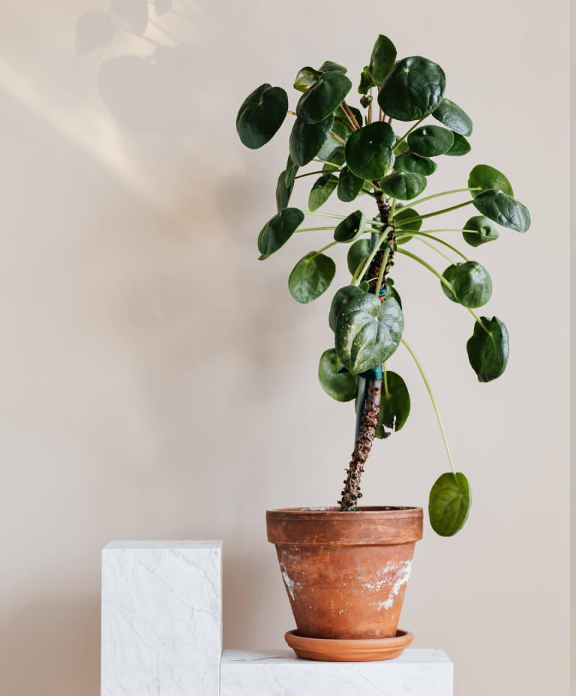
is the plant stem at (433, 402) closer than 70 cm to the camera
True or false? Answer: false
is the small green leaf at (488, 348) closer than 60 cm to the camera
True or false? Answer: false
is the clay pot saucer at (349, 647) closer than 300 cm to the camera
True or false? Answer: true
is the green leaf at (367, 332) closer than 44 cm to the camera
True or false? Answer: false
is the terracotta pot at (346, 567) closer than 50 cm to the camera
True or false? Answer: false
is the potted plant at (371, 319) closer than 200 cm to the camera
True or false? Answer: true
